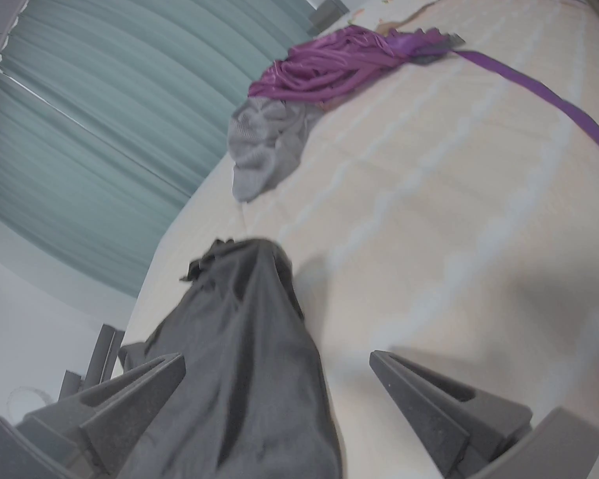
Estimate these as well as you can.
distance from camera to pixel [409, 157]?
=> 16.4 centimeters
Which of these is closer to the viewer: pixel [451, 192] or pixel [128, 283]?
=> pixel [451, 192]
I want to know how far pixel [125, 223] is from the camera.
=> 145.3 centimeters
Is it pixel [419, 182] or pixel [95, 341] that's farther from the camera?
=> pixel [95, 341]
